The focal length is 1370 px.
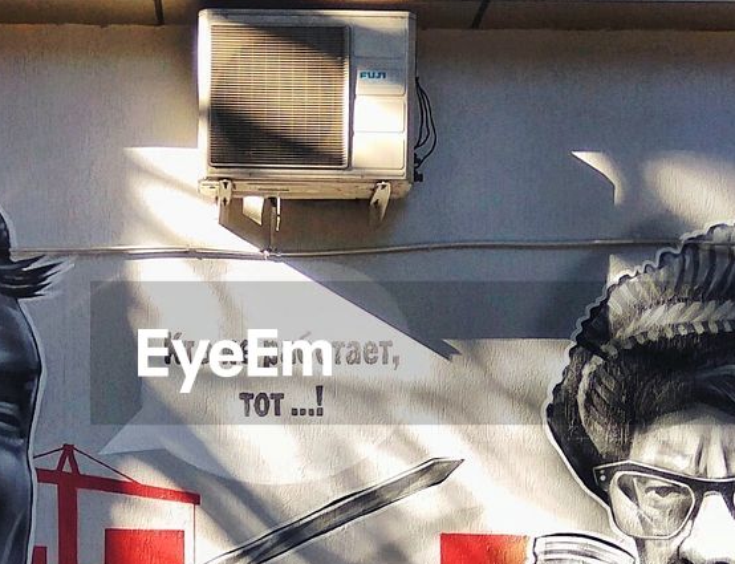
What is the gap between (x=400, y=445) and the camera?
20.6 ft

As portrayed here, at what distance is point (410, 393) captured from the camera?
628 cm

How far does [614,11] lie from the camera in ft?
20.3

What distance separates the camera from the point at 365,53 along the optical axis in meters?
6.01

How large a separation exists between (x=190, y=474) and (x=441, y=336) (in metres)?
1.31

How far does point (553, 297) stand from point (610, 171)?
0.64 metres

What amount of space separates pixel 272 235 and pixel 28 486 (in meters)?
1.60

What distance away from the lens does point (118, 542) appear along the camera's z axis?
6.18m

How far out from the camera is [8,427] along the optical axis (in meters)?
6.20

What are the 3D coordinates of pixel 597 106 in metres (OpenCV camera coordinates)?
(1.06, -0.81, 6.40)

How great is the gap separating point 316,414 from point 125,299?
40.4 inches

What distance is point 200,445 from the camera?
6239mm

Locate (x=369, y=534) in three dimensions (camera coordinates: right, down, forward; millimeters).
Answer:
(9, 1157, 6231)

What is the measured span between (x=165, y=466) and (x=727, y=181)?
2.90 metres

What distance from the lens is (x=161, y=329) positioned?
627 centimetres

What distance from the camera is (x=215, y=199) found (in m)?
6.29

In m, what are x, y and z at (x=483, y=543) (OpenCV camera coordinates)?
(0.53, 1.20, 6.23)

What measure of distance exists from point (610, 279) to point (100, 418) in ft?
7.97
